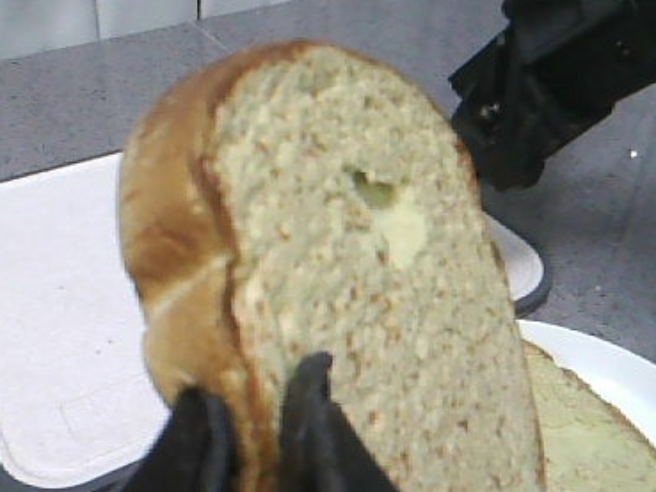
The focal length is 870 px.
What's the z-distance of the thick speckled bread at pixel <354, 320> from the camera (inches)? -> About 5.6in
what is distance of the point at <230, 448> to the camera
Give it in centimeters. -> About 10.6cm
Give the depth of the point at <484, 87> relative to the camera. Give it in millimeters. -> About 410mm
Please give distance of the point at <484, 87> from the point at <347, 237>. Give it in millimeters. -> About 283mm
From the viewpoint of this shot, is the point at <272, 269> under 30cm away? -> Yes
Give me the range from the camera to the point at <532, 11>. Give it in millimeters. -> About 402mm
